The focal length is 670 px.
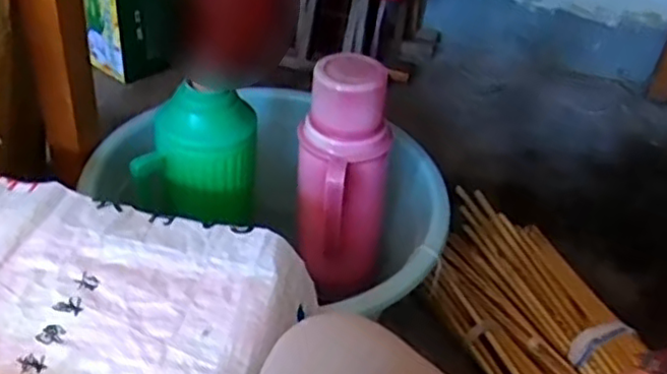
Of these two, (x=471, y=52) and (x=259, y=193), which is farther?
(x=471, y=52)

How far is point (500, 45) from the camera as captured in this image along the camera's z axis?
145.2 centimetres

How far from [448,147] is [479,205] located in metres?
0.223

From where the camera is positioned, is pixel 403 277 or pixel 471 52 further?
pixel 471 52

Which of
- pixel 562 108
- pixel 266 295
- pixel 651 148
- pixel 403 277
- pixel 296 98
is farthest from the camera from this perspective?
pixel 562 108

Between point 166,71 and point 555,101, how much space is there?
785mm

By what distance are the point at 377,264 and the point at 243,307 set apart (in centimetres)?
39.3

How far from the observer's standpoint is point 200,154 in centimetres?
79.5

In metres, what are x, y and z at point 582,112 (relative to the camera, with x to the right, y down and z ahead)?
(0.482, -0.145, 1.307)

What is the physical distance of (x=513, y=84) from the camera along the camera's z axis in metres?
1.388

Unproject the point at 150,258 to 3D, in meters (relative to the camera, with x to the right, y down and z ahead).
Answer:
(-0.166, 0.065, 0.614)

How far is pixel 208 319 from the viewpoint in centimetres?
57.0

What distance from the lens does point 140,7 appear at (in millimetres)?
1293

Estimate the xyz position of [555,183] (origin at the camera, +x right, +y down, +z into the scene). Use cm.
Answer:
(39.3, -0.6, 119.2)

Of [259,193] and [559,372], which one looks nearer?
[559,372]

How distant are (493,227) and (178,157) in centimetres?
47.7

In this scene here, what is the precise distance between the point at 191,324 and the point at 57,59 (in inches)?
15.95

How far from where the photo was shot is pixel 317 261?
2.922 ft

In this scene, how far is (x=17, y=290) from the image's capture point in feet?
1.886

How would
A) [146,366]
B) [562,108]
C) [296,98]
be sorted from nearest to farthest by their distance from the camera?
[146,366], [296,98], [562,108]

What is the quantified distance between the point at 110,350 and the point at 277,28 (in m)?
0.947

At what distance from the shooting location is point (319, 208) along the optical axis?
0.840m

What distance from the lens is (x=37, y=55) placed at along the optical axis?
2.604 ft
